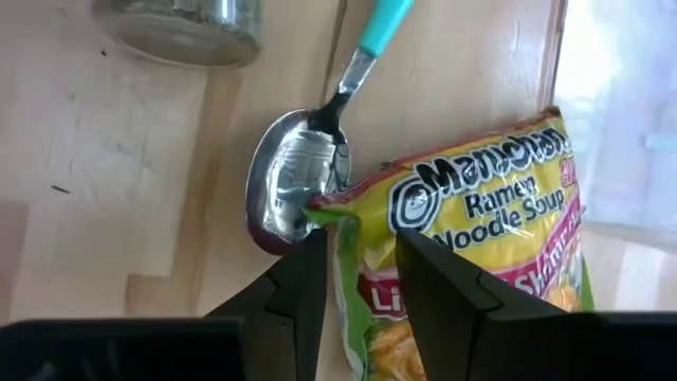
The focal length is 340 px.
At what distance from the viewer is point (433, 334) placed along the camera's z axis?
89 millimetres

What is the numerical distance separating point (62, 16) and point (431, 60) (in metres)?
0.138

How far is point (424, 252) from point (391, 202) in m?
0.022

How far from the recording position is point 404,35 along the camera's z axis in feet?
0.496

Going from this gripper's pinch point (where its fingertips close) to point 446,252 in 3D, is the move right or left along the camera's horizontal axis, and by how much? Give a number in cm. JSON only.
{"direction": "right", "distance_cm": 1.8}

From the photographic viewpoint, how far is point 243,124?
128mm

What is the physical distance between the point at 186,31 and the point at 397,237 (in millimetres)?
82

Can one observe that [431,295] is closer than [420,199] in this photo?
Yes

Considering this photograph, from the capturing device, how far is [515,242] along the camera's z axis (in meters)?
0.129

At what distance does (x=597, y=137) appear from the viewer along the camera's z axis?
203 mm

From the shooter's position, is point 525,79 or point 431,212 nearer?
point 431,212

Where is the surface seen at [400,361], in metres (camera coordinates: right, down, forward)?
(0.022, 0.060, 0.119)

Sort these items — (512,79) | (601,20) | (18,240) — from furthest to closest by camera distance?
(601,20) → (512,79) → (18,240)

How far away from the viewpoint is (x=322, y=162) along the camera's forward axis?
0.411ft

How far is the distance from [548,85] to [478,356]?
0.173 metres

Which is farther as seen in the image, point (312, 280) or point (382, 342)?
point (382, 342)

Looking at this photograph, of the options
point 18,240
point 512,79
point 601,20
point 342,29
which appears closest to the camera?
point 18,240

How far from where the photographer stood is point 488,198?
0.124 m

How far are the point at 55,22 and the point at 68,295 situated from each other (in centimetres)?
8.6

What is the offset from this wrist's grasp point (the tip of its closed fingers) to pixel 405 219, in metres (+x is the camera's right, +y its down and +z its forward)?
(0.011, -0.009, 0.001)

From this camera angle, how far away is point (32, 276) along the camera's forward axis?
0.107 m

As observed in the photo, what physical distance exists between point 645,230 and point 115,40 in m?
0.312

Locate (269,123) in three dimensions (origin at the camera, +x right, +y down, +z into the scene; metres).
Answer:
(-0.026, -0.025, 0.132)

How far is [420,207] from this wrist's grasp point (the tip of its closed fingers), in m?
0.021

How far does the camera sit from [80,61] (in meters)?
0.109

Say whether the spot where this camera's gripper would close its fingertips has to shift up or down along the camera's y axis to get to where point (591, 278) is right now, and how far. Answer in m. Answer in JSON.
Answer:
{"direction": "down", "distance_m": 0.037}

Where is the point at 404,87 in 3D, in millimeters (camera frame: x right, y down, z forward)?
(30, -45, 153)
